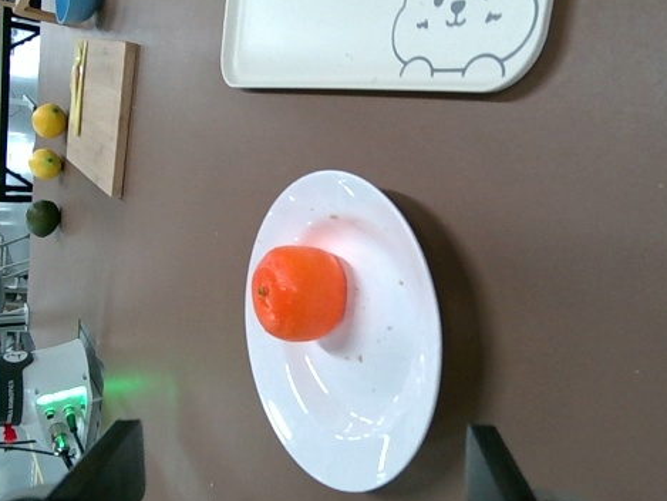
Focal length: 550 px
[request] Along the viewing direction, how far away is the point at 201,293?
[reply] It's about 64.5cm away.
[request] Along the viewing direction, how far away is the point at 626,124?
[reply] It's about 25.9cm away.
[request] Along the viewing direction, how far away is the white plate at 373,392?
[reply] It's about 40.1cm away.
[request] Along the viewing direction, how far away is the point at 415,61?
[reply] It's about 36.6cm away.
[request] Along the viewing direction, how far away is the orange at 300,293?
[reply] It's about 39.7cm away.
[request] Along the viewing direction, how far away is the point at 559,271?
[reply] It's about 28.9cm away.
